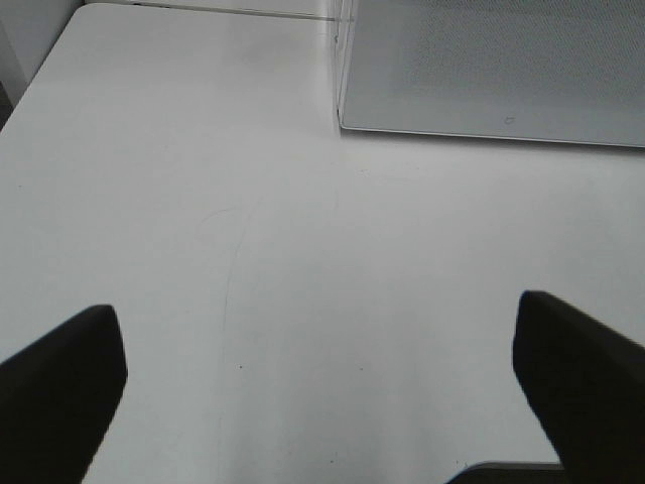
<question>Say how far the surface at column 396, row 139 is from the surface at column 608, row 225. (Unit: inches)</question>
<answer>8.8</answer>
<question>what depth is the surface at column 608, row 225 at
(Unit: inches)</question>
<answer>19.0</answer>
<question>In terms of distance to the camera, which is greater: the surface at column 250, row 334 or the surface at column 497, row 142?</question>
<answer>surface at column 497, row 142</answer>
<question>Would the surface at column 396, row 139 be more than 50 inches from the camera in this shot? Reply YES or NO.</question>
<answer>NO</answer>
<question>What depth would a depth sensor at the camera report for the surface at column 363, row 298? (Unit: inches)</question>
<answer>16.4</answer>
